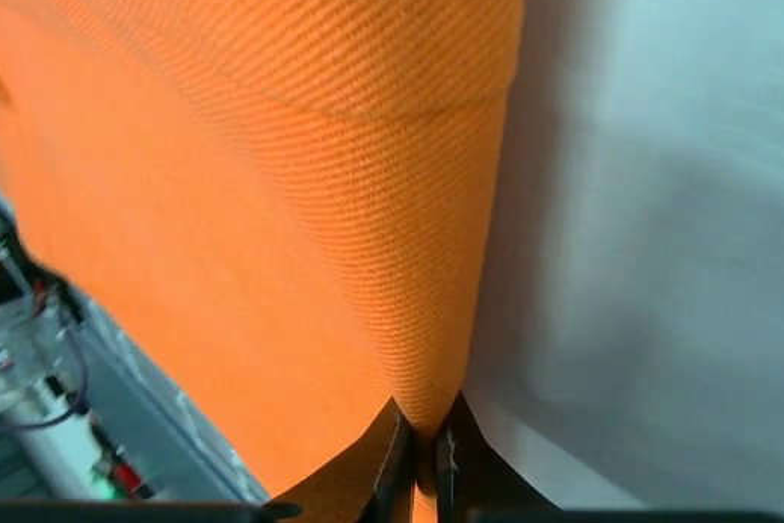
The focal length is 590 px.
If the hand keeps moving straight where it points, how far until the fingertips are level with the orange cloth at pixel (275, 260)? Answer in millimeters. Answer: 48 mm
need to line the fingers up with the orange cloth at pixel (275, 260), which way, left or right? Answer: left
